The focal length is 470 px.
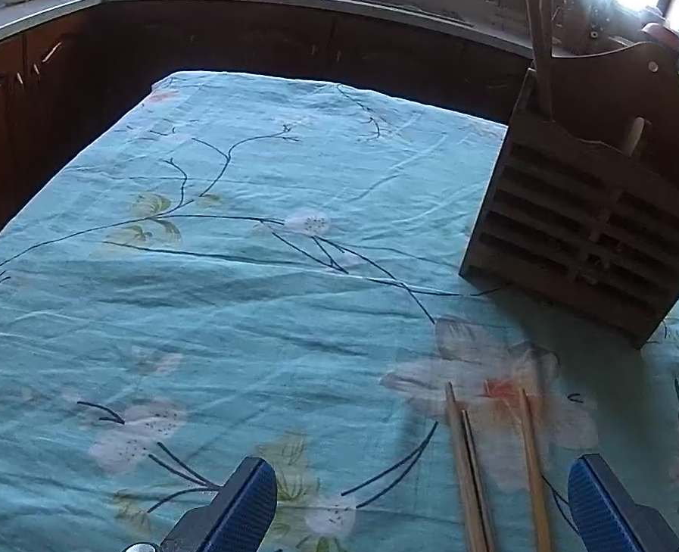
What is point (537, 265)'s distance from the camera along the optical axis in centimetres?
27.3

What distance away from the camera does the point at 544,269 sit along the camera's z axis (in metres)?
0.271

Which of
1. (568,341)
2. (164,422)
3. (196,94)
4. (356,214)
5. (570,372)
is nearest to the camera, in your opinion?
(164,422)

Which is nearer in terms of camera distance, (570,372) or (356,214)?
(570,372)

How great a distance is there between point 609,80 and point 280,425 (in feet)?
0.908

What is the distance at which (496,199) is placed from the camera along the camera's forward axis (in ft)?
0.858

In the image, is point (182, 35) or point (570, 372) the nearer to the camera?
point (570, 372)

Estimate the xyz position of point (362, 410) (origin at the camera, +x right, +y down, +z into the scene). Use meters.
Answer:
(0.009, 0.059, 0.203)

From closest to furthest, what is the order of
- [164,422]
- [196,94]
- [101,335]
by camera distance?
[164,422], [101,335], [196,94]

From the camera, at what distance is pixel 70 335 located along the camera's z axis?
209 mm

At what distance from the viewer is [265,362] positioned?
0.217 m

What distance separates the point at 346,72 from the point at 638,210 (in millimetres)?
1115

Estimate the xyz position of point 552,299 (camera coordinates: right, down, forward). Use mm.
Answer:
(141, 13, 289)

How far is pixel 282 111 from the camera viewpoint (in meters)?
0.474

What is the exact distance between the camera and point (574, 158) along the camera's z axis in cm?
22.8

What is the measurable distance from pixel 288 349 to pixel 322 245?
0.296 ft

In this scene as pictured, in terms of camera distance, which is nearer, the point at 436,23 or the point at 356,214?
the point at 356,214

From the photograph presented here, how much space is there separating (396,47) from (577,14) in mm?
739

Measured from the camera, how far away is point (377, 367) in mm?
224

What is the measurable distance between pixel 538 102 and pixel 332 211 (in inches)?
6.21

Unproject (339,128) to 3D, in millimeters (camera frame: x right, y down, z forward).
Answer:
(-4, -149, 458)

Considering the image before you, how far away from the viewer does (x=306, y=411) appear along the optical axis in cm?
19.8

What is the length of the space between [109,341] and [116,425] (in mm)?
49
